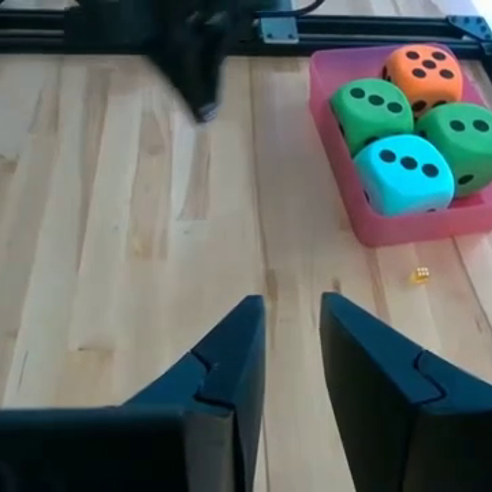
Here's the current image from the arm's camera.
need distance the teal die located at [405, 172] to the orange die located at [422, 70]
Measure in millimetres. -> 161 mm
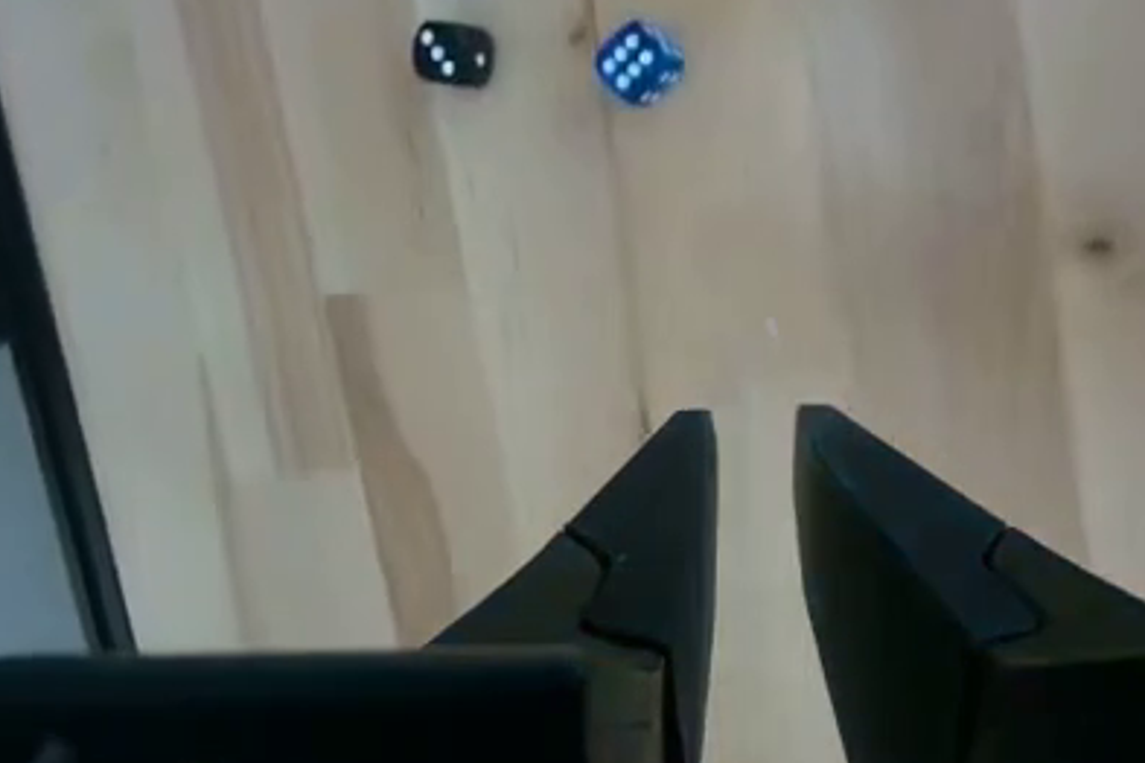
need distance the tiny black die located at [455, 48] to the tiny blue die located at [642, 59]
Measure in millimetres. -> 45 mm
